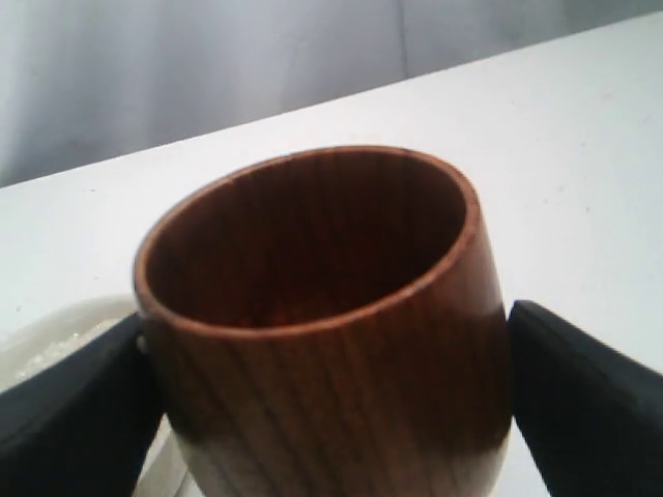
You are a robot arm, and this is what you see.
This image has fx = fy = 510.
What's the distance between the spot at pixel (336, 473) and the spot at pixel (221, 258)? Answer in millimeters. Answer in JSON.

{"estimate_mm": 61}

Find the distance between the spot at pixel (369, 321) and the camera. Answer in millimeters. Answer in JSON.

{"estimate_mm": 72}

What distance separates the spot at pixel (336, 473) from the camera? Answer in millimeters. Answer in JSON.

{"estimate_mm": 80}

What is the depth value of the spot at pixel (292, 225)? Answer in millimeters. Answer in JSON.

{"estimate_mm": 132}

